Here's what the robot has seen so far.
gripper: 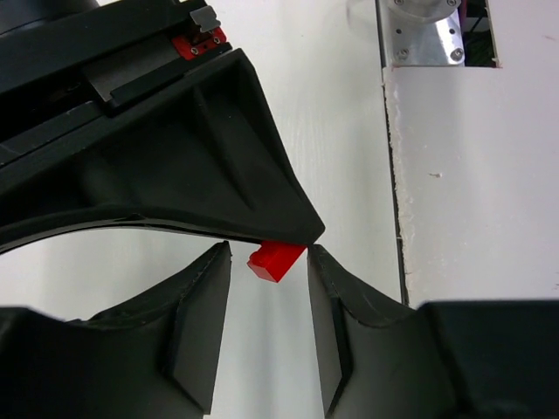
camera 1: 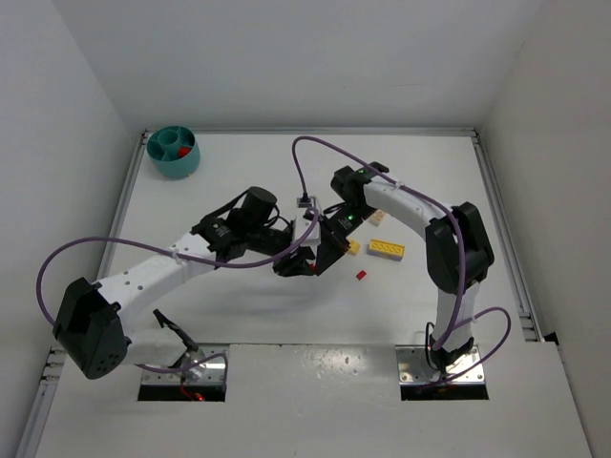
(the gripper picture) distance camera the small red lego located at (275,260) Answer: The small red lego located at (275,260) sits about 142 millimeters away.
